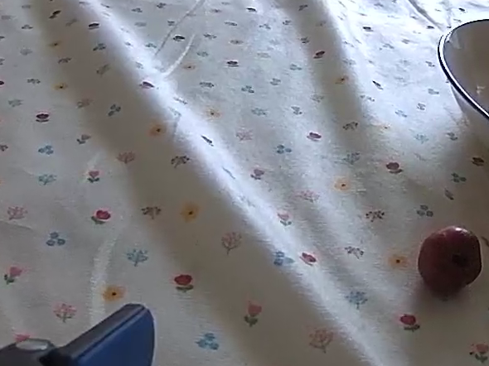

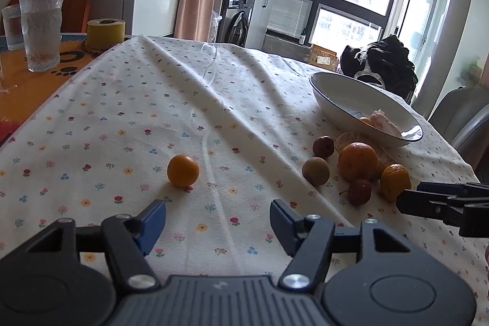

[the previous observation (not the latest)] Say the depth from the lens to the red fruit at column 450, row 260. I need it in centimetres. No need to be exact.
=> 23 cm
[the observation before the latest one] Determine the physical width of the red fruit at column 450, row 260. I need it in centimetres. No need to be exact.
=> 3 cm
